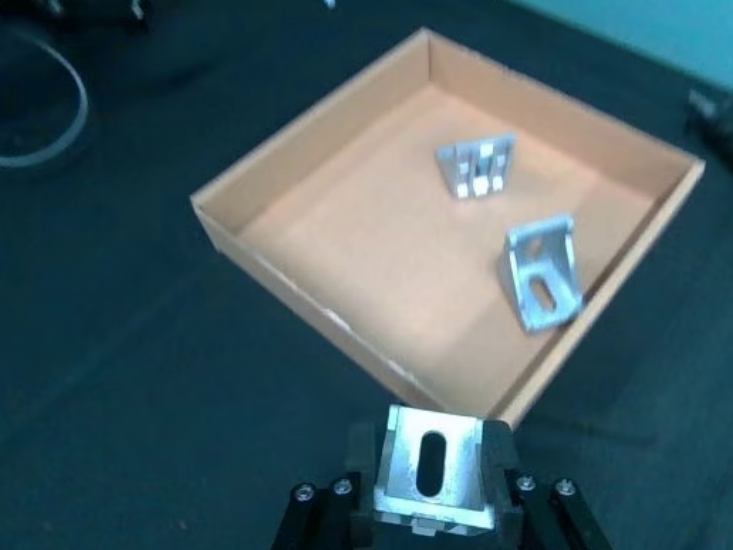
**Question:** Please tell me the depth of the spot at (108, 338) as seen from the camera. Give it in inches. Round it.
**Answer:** 12 in

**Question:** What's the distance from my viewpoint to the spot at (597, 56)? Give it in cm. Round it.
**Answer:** 42 cm

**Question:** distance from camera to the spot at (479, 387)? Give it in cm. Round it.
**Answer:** 28 cm

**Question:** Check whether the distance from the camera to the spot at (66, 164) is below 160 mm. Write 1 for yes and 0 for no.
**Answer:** 0

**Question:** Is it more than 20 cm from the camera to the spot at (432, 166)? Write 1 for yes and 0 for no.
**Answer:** 1

